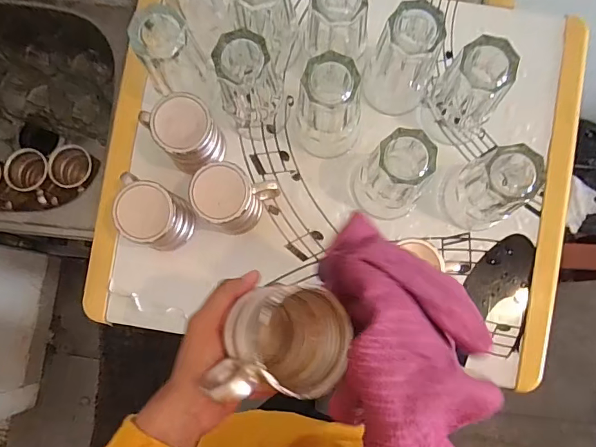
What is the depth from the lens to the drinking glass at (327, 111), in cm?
53.7
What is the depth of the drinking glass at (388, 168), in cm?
52.4
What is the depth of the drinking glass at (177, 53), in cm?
53.5
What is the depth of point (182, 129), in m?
0.518
